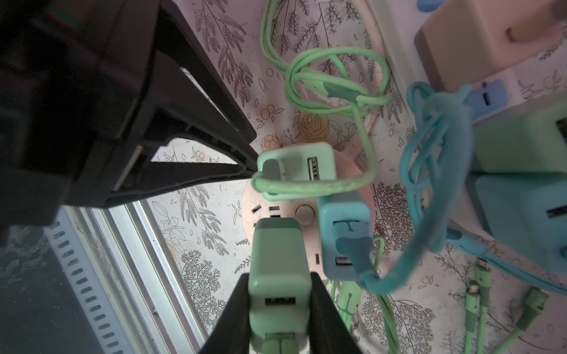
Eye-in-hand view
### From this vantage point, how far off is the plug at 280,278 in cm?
8 cm.

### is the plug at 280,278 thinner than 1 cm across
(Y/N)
N.

